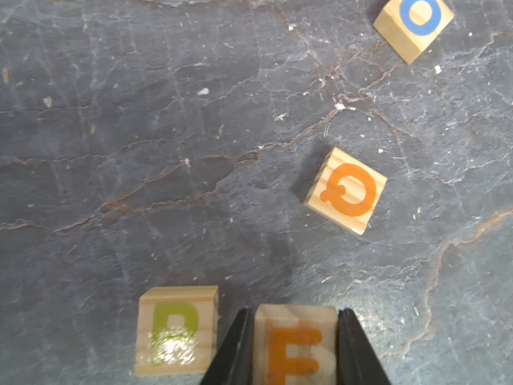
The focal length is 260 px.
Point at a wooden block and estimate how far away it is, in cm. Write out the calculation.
Location: (177, 311)
Opposite edges: (137, 330), (216, 330)
Span in pixels = 216 - 137 = 79 px
Physical span ≈ 3.1 cm
Distance from the camera = focal length · physical span / span in pixels = 260 · 3.1 / 79 = 10.2 cm
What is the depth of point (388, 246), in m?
0.14
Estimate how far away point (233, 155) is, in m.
0.13
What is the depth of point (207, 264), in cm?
12.2
